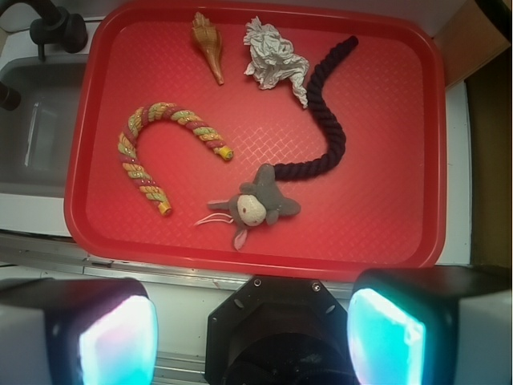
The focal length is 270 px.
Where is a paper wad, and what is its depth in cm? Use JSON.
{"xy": [275, 58], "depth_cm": 24.9}
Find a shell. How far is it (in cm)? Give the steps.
Location: (208, 44)
Edges: (202, 52), (220, 42)
Size in pixels = sqrt((220 - 202)^2 + (52 - 42)^2) = 21 px
Real size ≈ 2.1 cm
Depth = focal length * real size / size in pixels = 270 * 2.1 / 21 = 27.0 cm
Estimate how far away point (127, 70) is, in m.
0.275
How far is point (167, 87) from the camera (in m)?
0.272
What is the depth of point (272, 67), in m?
0.255
